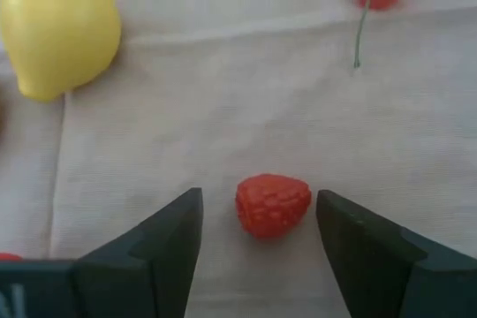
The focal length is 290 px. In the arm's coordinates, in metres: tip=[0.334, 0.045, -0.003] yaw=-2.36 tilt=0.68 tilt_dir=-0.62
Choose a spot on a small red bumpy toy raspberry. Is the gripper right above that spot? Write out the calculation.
Small red bumpy toy raspberry: at (273, 204)
Where the gripper would land: (262, 207)
Gap right in the picture ≈ 0.004 m
Gap up in the picture ≈ 0.000 m
Picture right, in the arm's axes = (cos(yaw), sin(yaw)) = (cos(-2.36), sin(-2.36)) = (-0.710, -0.704)
Picture up, in the arm's axes = (-sin(yaw), cos(yaw)) = (0.704, -0.710)
Move = gap right × picture right + gap up × picture up = 0.004 × (-0.710, -0.704) + 0.000 × (0.704, -0.710) = (-0.003, -0.003) m
New position = tip + move = (0.334, 0.045) + (-0.003, -0.003) = (0.331, 0.042) m
Distance to move = √((-0.003)² + (-0.003)²) = 0.004 m
Lined up (within 0.02 m)? 0.004 < 0.02, so yes
